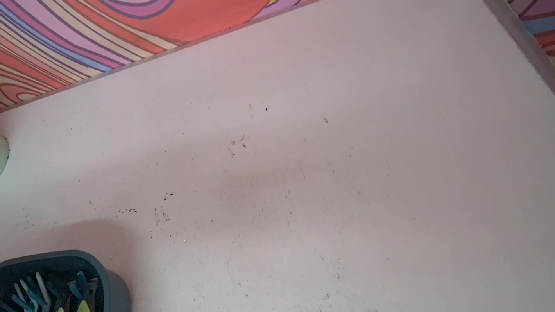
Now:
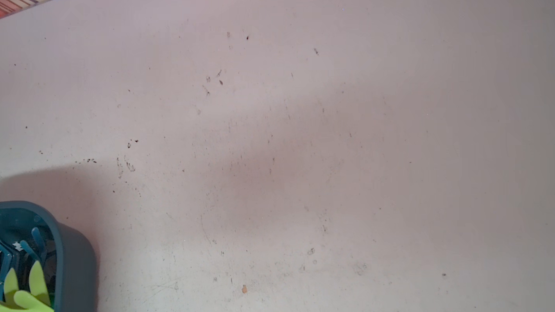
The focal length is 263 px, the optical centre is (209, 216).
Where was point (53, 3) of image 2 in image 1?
[103, 78]
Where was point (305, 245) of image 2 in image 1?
[321, 290]
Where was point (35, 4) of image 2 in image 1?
[88, 78]
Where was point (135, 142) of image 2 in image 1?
[170, 195]
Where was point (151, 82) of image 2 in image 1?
[184, 145]
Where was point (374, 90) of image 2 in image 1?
[378, 153]
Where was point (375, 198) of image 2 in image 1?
[383, 249]
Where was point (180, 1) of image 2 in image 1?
[209, 78]
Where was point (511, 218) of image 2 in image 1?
[511, 271]
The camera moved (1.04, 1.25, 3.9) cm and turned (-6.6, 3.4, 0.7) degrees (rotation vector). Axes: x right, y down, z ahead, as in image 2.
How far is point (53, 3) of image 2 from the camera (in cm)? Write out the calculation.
Same point in image 1: (103, 78)
Lens distortion: small, but non-square pixels can throw off triangulation
Estimated depth: about 34.7 cm
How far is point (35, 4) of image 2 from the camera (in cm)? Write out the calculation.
Same point in image 1: (88, 78)
Lens distortion: small, but non-square pixels can throw off triangulation
Estimated depth: about 36.5 cm
